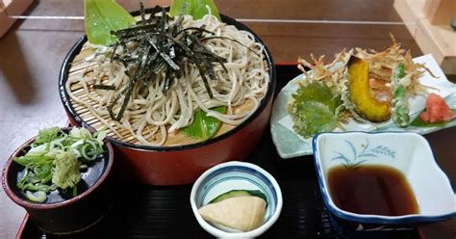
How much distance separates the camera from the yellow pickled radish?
57.0 cm.
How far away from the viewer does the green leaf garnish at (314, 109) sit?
68.2 cm.
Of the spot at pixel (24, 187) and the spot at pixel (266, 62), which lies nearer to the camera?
The spot at pixel (24, 187).
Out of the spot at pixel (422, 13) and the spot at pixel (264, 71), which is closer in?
The spot at pixel (264, 71).
